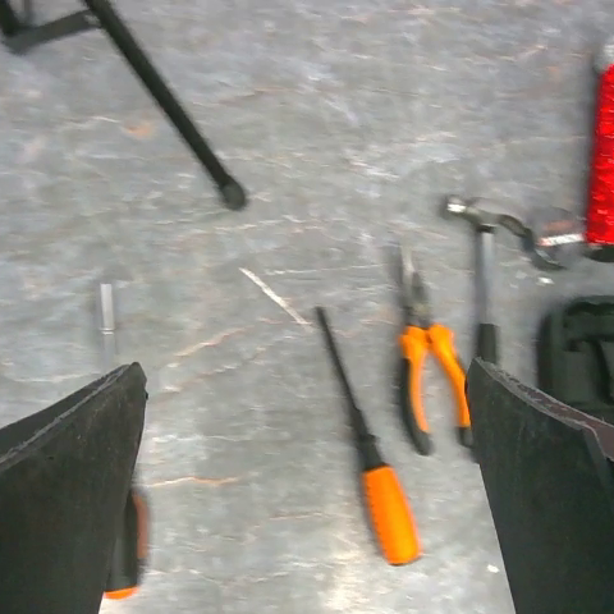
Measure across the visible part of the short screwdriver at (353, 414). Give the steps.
Physical size ≈ 18.5 cm
Opposite edges: (315, 310), (407, 563)
Size in pixels = √((407 − 315)² + (563 − 310)²) = 269 px
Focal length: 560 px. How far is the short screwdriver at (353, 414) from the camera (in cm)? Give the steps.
Distance = focal length × physical size ÷ size in pixels = 560 × 18.5 ÷ 269 = 38.5 cm
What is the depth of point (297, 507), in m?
0.381
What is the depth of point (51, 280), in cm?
38.1
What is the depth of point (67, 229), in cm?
39.1
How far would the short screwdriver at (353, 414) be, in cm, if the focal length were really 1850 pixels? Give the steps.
Distance = focal length × physical size ÷ size in pixels = 1850 × 18.5 ÷ 269 = 127.2 cm
